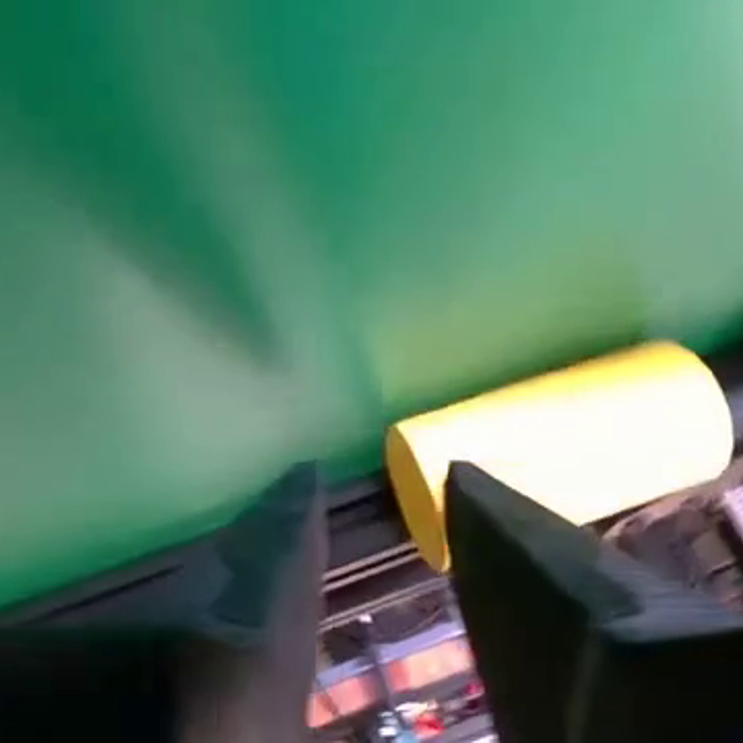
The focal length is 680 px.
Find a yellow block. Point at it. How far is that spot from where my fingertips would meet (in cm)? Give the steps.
Where the fingertips would meet: at (395, 488), depth ≈ 10.9 cm
Yellow block: at (601, 434), depth ≈ 13.0 cm
Ahead = object depth − fingertip depth = 13.0 − 10.9 = 2.1 cm
Right of the fingertips ≈ 4.2 cm
Down from the fingertips ≈ -0.7 cm
Straight-line distance = √(ahead² + right² + down²) = √(2.1² + 4.2² + (-0.7)²) = 4.7 cm
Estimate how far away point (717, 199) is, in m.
0.113
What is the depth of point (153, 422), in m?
0.114
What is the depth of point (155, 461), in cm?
12.5
